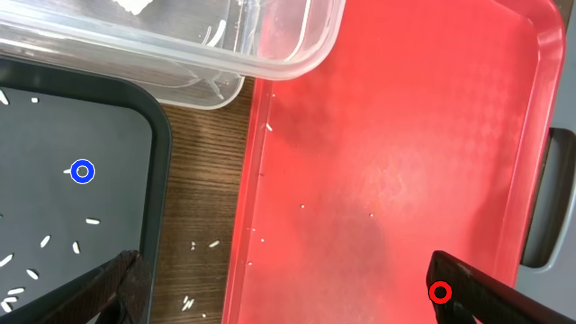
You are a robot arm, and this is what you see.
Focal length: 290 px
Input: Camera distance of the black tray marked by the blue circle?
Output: About 16 cm.
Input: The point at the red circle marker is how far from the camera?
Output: About 9 cm.
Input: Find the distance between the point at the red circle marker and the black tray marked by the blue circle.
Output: About 17 cm.
